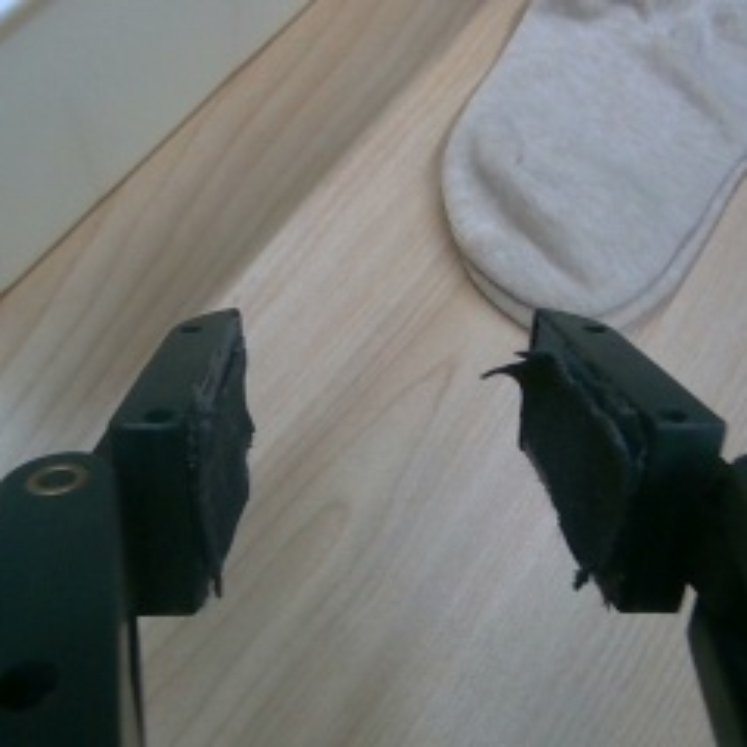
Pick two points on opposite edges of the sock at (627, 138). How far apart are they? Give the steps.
Real size ≈ 8.5 cm
Endpoints: (499, 62), (726, 197)
Apparent size = √((726 - 499)² + (197 - 62)²) = 264 px
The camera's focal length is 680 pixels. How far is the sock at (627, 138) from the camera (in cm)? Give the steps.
Distance = focal length × real size / apparent size = 680 × 8.5 / 264 = 21.9 cm
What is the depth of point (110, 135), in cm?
16.6
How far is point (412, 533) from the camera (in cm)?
17.1
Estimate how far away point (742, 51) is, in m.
0.233
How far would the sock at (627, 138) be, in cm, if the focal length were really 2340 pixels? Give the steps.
Distance = focal length × real size / apparent size = 2340 × 8.5 / 264 = 75.3 cm
